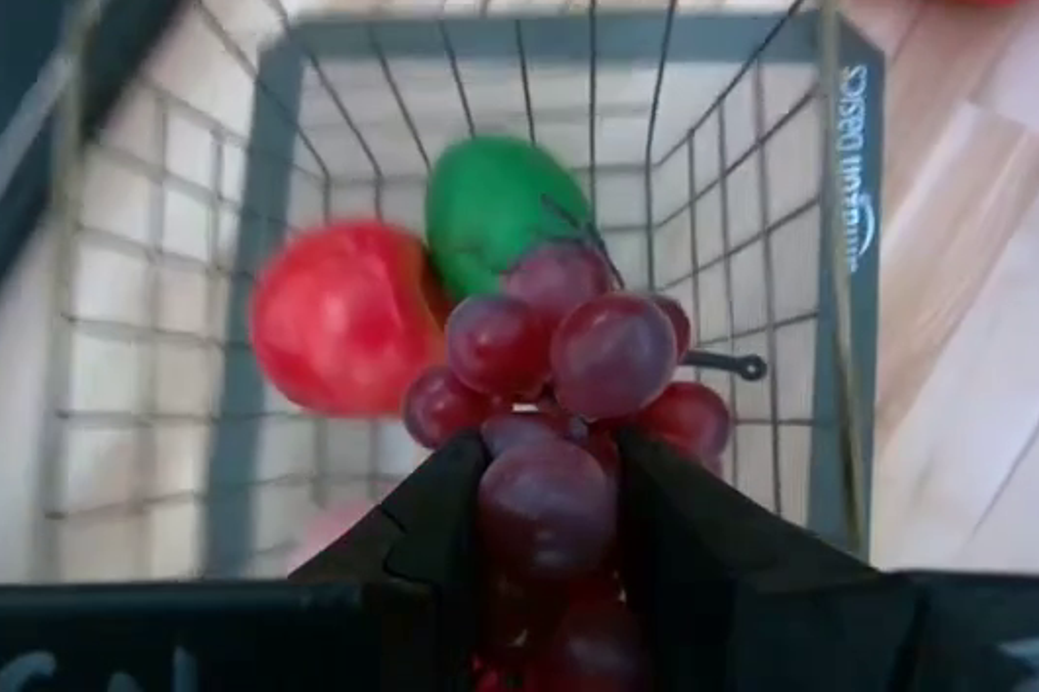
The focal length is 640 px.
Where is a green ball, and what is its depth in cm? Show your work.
Pixel: (507, 204)
Edge pixels: (427, 243), (564, 169)
Apparent size = sqrt((564 - 427)^2 + (243 - 169)^2) = 156 px
True size: about 5.7 cm
Distance from the camera = focal length * true size / apparent size = 640 * 5.7 / 156 = 23.4 cm
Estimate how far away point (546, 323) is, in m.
0.11
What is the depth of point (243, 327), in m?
0.30
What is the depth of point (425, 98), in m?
0.30
